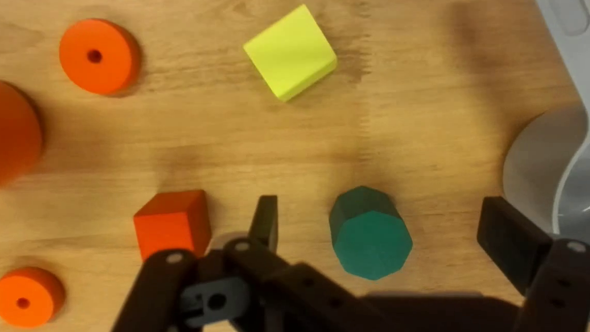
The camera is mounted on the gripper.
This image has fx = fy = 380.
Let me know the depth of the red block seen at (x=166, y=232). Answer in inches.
~7.5in
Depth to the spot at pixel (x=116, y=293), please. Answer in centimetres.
~23.8cm
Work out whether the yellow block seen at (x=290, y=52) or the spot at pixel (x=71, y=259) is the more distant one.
The spot at pixel (x=71, y=259)
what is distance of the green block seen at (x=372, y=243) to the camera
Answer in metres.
~0.185m
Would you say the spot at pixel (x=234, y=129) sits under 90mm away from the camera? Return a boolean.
False
